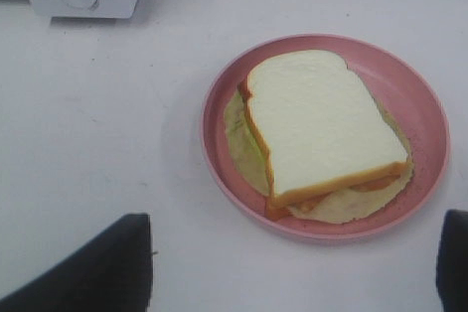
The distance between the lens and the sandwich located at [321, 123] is 38.5 cm.
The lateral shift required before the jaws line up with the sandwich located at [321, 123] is 2.5 cm right.
